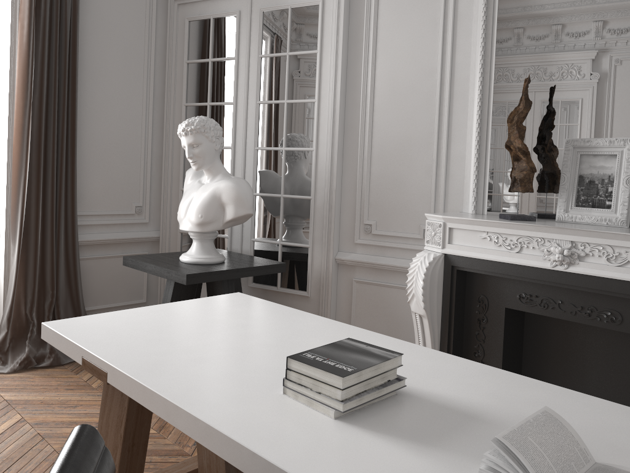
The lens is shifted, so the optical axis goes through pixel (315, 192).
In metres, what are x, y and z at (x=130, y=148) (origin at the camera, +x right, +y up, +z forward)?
(-1.45, 0.34, 4.27)

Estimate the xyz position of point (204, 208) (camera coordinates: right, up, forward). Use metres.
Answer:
(-0.67, -0.10, 3.30)

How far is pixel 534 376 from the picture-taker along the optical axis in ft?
9.64

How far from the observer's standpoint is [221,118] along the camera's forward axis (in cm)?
411

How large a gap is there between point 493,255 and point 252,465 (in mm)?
1892

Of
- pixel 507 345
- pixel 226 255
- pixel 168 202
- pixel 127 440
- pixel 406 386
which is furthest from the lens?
pixel 168 202

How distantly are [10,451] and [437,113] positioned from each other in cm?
287

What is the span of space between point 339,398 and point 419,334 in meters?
1.77

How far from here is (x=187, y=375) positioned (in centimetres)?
153

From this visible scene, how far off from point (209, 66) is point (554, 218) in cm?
267

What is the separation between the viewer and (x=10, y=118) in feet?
11.9

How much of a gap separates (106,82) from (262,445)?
356 cm

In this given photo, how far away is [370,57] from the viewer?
11.8 feet

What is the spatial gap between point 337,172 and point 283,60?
0.91 metres

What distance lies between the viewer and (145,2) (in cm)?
429

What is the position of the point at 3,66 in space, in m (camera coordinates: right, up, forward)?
(-2.12, 0.86, 3.70)

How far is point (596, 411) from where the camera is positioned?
1.40m

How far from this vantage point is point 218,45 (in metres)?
4.12

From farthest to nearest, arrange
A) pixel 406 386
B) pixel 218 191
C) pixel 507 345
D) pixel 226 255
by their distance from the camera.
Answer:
1. pixel 226 255
2. pixel 218 191
3. pixel 507 345
4. pixel 406 386

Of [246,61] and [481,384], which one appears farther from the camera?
[246,61]

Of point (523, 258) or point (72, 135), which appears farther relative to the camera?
point (72, 135)

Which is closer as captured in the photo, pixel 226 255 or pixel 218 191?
pixel 218 191

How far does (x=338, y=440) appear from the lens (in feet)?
3.91
